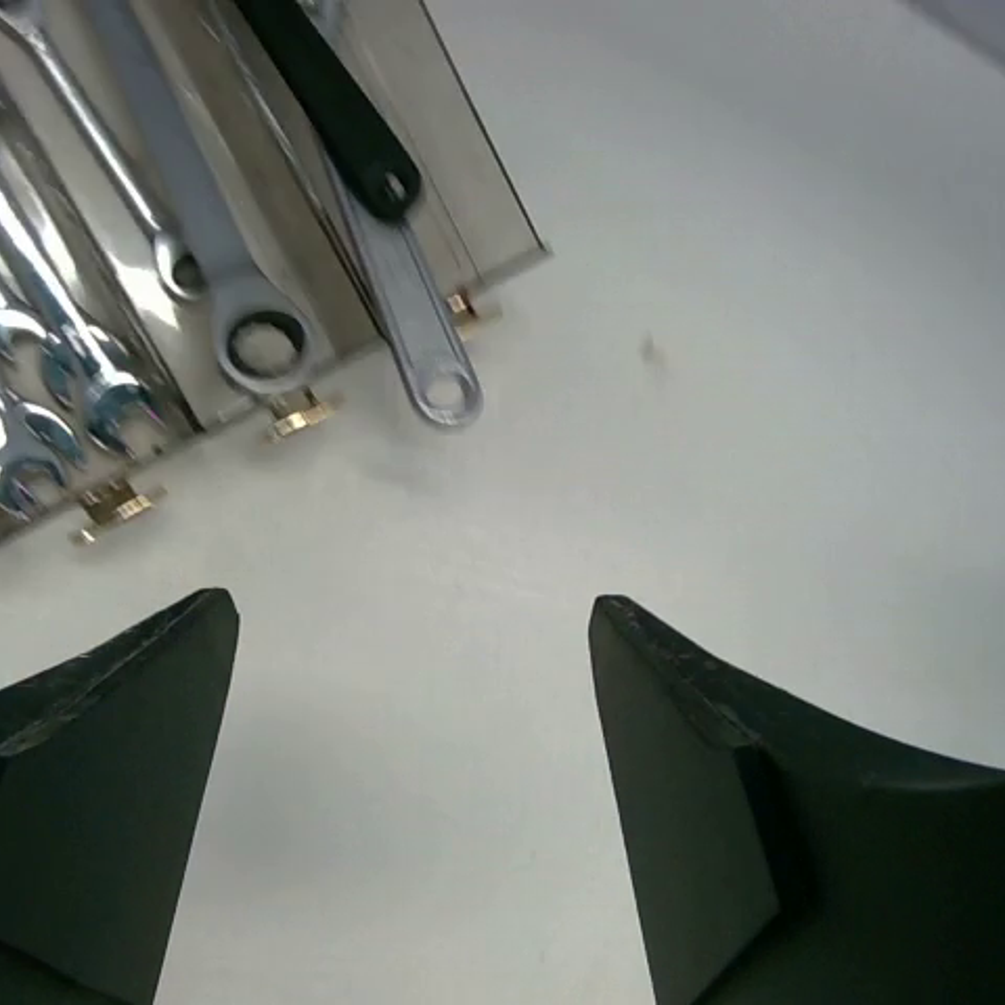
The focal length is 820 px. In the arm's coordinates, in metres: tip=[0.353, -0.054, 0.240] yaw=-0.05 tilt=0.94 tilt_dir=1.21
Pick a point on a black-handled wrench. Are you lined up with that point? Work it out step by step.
Black-handled wrench: at (336, 105)
Going straight down, the gripper lands at: (232, 552)
Offset right in the image ≈ 0.028 m
Offset up in the image ≈ 0.170 m
Image right, in the arm's axes = (cos(yaw), sin(yaw)) = (cos(-0.05), sin(-0.05)) = (0.999, -0.050)
Image up, in the arm's axes = (-sin(yaw), cos(yaw)) = (0.050, 0.999)
Move = offset right × image right + offset up × image up = 0.028 × (0.999, -0.050) + 0.170 × (0.050, 0.999) = (0.036, 0.168) m
New position = tip + move = (0.353, -0.054) + (0.036, 0.168) = (0.389, 0.114) m
Distance to move = √(0.036² + 0.168²) = 0.172 m
Lined up (within 0.02 m)? 0.172 ≥ 0.02, so no
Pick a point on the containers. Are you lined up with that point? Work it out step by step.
Containers: at (495, 210)
Going straight down, the gripper lands at: (232, 552)
Offset right in the image ≈ 0.094 m
Offset up in the image ≈ 0.141 m
Image right, in the arm's axes = (cos(yaw), sin(yaw)) = (cos(-0.05), sin(-0.05)) = (0.999, -0.050)
Image up, in the arm's axes = (-sin(yaw), cos(yaw)) = (0.050, 0.999)
Move = offset right × image right + offset up × image up = 0.094 × (0.999, -0.050) + 0.141 × (0.050, 0.999) = (0.101, 0.136) m
New position = tip + move = (0.353, -0.054) + (0.101, 0.136) = (0.454, 0.082) m
Distance to move = √(0.101² + 0.136²) = 0.169 m
Lined up (within 0.02 m)? 0.169 ≥ 0.02, so no
